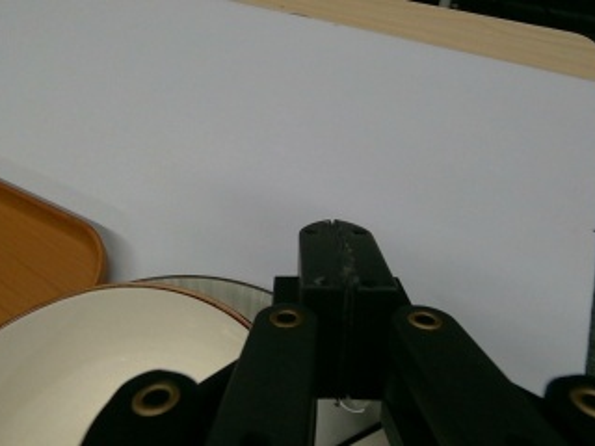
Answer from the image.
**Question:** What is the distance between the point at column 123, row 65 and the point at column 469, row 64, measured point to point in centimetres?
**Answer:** 25.2 centimetres

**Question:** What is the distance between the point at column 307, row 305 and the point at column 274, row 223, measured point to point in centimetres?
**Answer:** 13.4 centimetres

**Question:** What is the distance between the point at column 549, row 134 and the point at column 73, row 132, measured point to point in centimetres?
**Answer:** 29.8 centimetres

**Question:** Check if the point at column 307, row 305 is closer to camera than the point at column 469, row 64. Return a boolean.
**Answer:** true

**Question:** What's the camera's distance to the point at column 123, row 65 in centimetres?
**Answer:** 30.2 centimetres

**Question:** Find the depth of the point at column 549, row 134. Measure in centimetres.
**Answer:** 24.2 centimetres

